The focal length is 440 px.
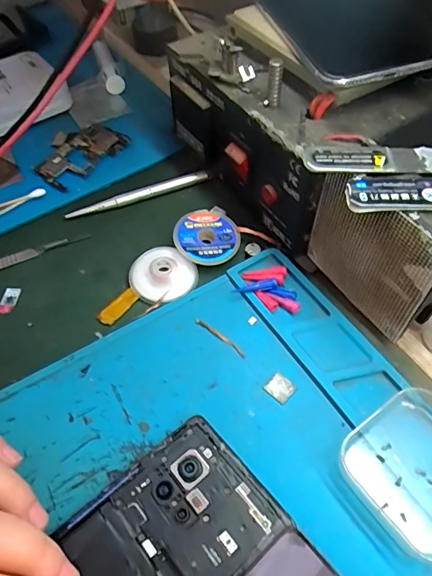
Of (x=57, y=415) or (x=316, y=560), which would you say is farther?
(x=57, y=415)

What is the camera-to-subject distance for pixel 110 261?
0.306m

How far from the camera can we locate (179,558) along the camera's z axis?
0.630ft

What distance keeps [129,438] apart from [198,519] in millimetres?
55

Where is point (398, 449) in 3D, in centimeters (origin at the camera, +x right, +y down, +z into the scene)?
(9.1, 8.1, 21.8)

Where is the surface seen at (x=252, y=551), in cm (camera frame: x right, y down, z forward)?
(1.6, 11.6, 19.3)

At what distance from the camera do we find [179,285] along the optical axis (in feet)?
0.946

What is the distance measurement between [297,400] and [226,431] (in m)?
0.043

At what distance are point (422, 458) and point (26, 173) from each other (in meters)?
0.346

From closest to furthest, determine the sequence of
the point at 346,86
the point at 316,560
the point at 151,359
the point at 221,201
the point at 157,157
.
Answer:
the point at 316,560, the point at 346,86, the point at 151,359, the point at 221,201, the point at 157,157

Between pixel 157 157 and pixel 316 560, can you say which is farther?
pixel 157 157

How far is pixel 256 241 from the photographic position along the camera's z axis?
0.302 m

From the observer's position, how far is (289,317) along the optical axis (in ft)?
0.884

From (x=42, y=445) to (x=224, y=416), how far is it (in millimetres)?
97

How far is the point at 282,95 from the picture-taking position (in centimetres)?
25.4

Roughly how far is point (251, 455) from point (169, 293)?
0.114 meters

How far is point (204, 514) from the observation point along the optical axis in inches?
7.97

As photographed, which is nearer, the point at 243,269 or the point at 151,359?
the point at 151,359

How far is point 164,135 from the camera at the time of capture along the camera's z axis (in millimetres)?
372

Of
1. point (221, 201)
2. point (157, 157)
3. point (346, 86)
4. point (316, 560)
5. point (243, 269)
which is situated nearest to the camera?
point (316, 560)

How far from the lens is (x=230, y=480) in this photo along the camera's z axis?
0.691ft

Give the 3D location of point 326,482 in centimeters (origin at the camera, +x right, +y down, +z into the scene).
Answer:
(5.4, 9.5, 21.4)

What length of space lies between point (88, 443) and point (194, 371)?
0.068 m
